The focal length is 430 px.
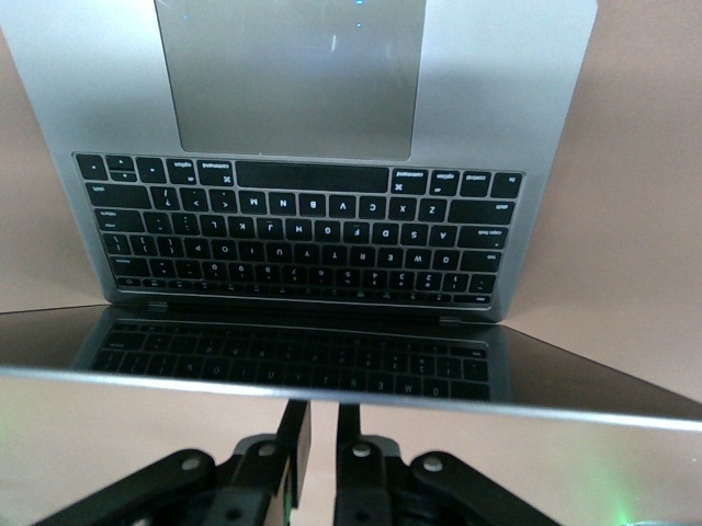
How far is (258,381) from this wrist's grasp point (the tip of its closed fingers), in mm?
67

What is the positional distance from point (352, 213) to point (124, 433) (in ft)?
1.111

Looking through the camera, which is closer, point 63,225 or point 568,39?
point 568,39

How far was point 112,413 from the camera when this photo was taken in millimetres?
404

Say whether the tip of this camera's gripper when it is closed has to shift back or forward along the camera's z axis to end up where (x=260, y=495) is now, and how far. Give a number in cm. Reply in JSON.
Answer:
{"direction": "back", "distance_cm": 7.2}

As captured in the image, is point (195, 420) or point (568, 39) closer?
point (568, 39)

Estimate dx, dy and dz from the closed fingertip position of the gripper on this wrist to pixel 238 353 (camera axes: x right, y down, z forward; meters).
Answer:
(-0.058, -0.007, 0.088)

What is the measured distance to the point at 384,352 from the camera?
0.263 meters

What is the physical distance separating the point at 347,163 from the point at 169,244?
0.136 meters

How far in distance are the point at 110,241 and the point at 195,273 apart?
6.0 centimetres

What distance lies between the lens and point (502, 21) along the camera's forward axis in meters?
0.209

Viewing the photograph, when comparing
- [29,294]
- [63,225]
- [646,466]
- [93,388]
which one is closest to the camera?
[63,225]

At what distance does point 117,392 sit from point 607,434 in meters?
0.459

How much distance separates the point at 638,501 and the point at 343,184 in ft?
1.577

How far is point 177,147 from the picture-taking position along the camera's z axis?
0.828 ft

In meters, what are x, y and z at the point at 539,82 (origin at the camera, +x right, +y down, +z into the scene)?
(0.099, -0.097, 0.224)

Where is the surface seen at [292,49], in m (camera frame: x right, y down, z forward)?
(-0.032, -0.113, 0.221)

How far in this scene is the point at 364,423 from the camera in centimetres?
39.7

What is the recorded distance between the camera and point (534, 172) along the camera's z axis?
0.252m

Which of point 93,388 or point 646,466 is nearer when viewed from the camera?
point 93,388

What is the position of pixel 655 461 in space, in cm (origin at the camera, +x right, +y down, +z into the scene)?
(30.0, 19.6, 41.8)

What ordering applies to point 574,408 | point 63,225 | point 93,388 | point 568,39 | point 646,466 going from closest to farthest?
point 574,408
point 568,39
point 63,225
point 93,388
point 646,466

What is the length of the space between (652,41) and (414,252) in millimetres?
172

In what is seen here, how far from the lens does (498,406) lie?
0.184 m

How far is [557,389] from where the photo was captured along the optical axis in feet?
0.666

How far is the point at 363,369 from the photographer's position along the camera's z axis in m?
0.239

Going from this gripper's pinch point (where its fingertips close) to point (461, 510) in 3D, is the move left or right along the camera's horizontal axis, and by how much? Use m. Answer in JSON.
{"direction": "right", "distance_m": 0.035}
